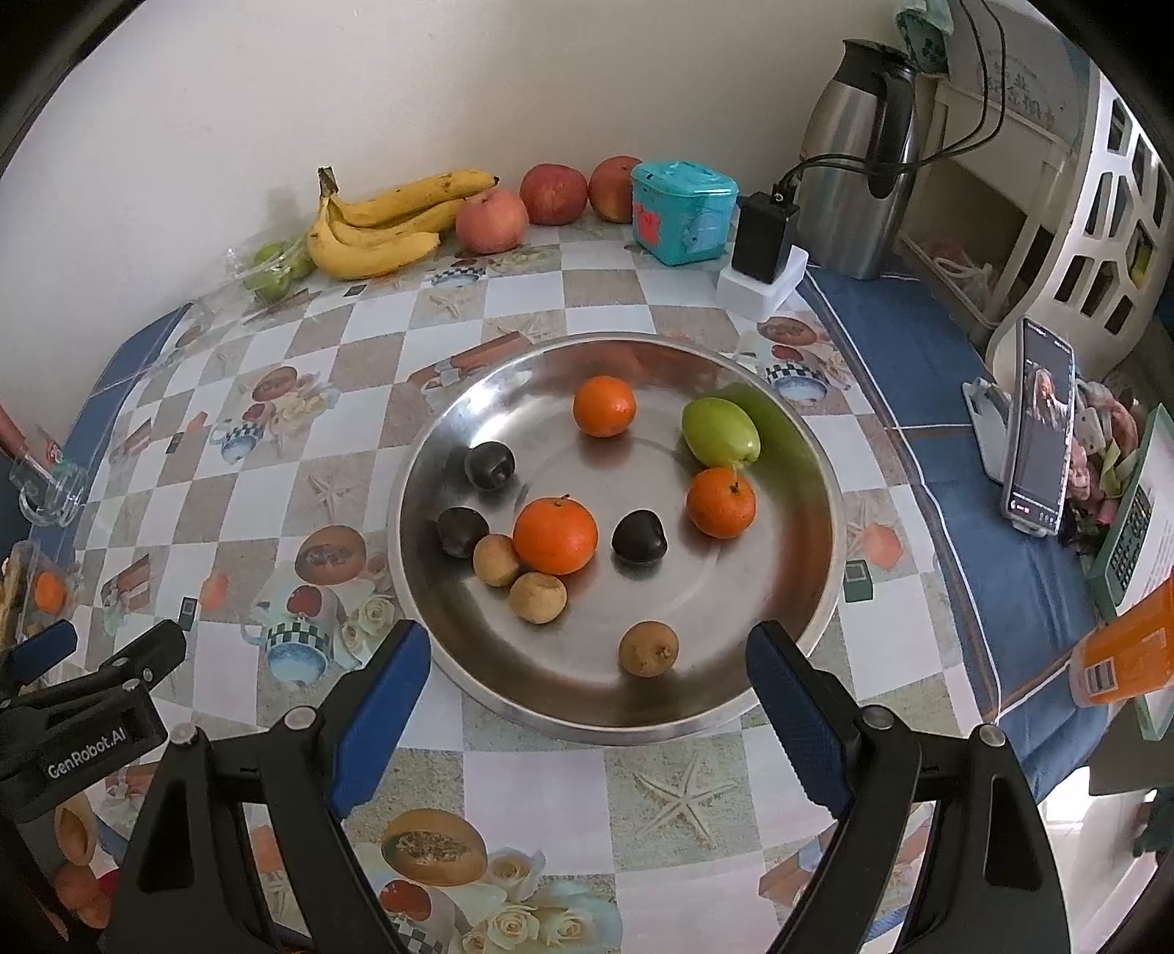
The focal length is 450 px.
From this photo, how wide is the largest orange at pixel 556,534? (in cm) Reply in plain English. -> Around 4.0 cm across.
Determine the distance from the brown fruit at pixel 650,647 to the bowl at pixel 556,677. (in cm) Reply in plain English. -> I get 4.8 cm.
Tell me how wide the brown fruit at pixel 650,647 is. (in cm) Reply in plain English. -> I'd put it at 2.7 cm.
